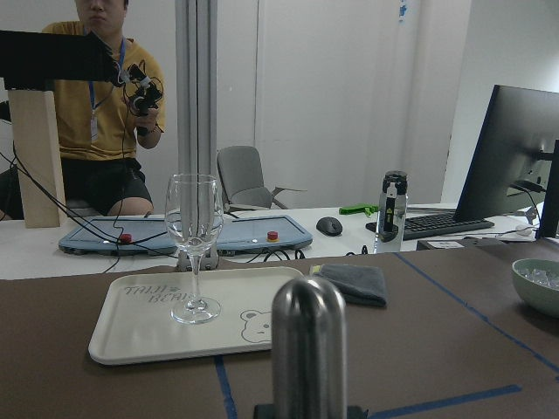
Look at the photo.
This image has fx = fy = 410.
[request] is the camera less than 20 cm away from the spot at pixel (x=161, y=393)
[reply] No.
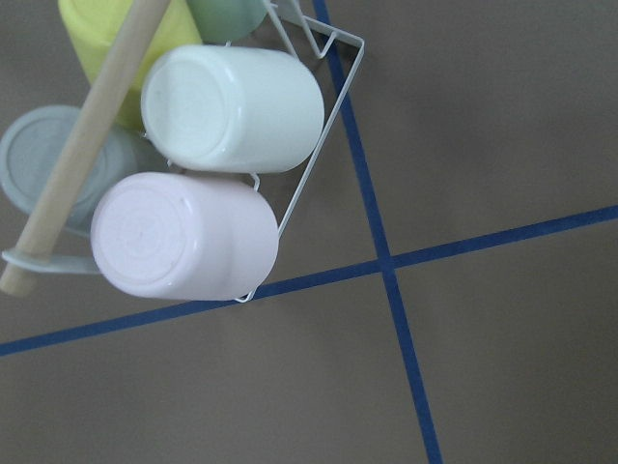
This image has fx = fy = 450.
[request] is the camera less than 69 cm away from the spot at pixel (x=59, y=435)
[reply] Yes.
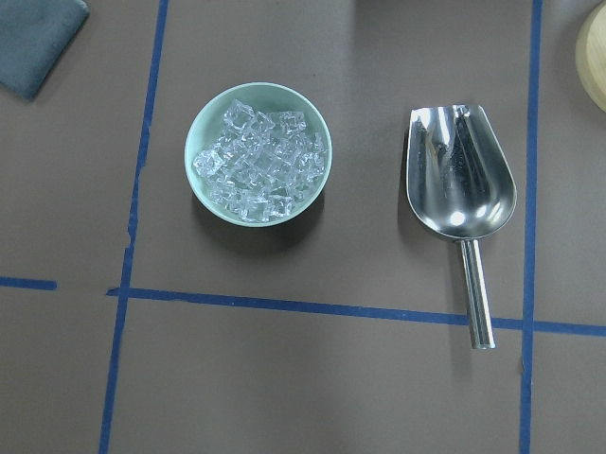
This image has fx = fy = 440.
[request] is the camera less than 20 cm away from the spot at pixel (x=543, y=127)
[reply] No.
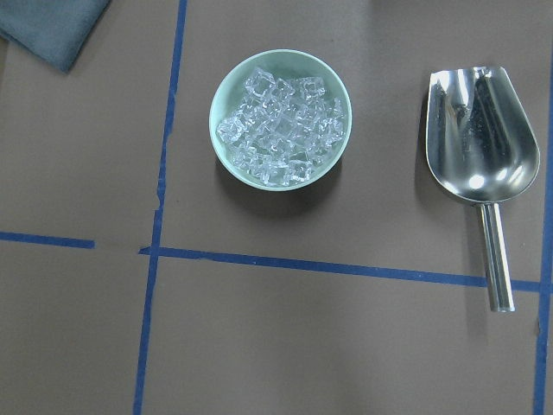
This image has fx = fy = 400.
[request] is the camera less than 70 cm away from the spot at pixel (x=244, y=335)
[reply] Yes.
